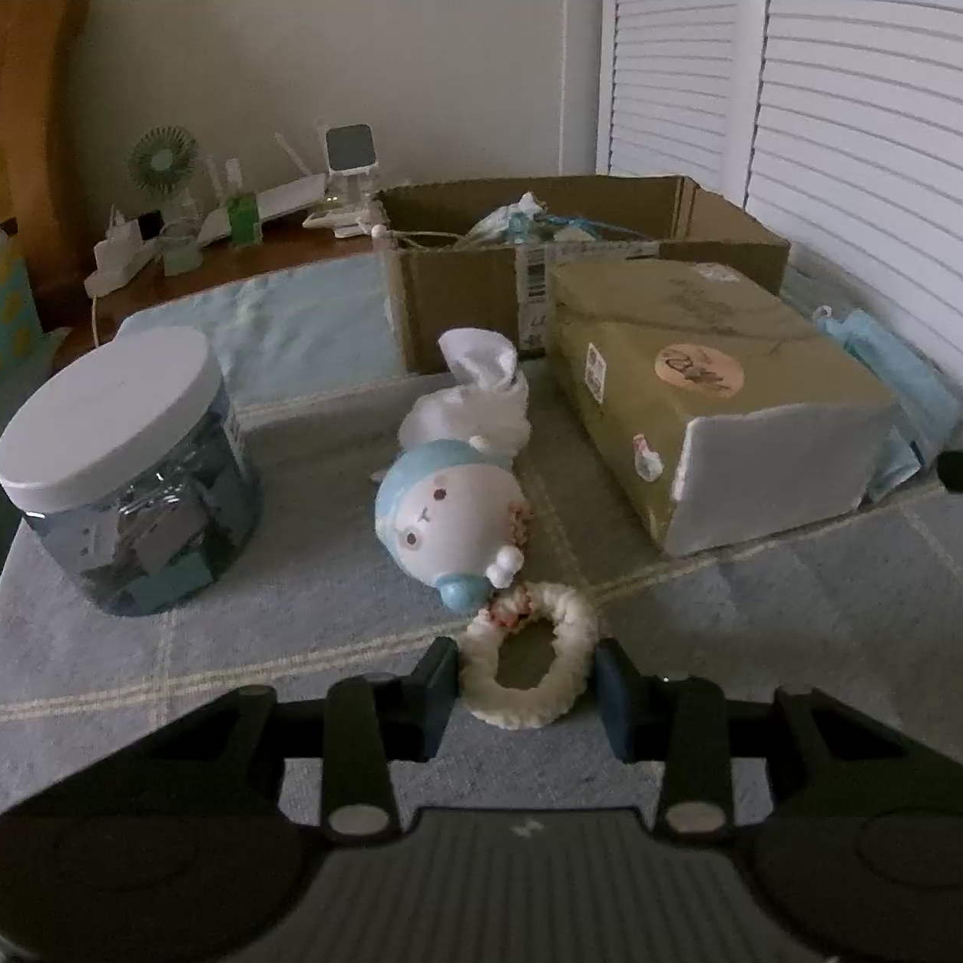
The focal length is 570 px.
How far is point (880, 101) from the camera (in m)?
0.281
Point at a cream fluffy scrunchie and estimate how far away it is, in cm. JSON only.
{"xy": [510, 709], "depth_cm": 14.3}
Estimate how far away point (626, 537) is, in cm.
20.1
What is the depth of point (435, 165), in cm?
81.8
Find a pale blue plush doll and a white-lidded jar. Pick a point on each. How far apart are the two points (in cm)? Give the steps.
Pale blue plush doll: at (450, 504), depth ≈ 15.9 cm
White-lidded jar: at (121, 462), depth ≈ 13.9 cm
Offset across the image ≈ 10.0 cm
Depth offset = 15.9 - 13.9 = 2.0 cm
Straight-line distance = √(offset across the image² + depth offset²) = √(10.0² + 2.0²) = 10.2 cm
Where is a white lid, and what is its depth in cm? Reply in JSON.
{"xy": [126, 403], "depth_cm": 15.2}
